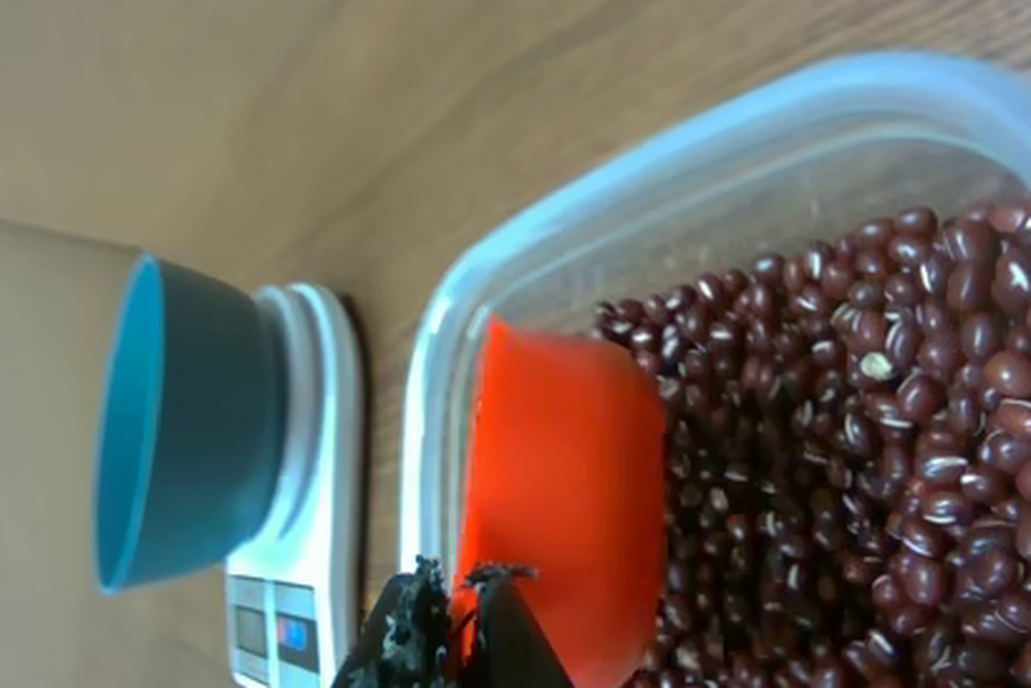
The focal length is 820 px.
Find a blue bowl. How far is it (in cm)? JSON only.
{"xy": [192, 412], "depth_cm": 35.0}
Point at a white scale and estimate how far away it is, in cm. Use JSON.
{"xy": [293, 565], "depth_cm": 39.8}
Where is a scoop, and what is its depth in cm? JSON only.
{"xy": [568, 427], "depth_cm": 12.6}
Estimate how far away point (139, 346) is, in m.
0.474
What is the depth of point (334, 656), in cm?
36.6
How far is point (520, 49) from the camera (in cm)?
33.3
